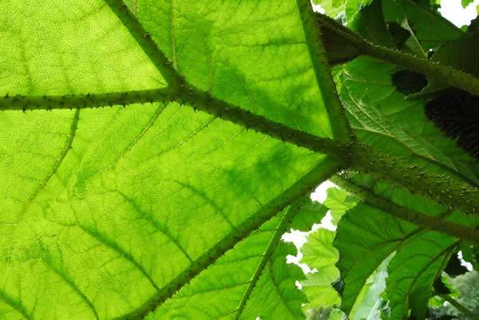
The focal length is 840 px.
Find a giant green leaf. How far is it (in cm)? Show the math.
Location: (322, 268)
Edges: (319, 229), (322, 306)
Size in the image = sqrt((322 - 319)**2 + (306 - 229)**2) = 77 px
Real size ~ 45.0 cm
Depth = focal length * real size / size in the image = 840 * 45.0 / 77 = 490.9 cm
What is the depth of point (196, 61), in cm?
257.6
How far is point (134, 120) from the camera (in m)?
2.56
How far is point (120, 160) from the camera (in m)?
2.60
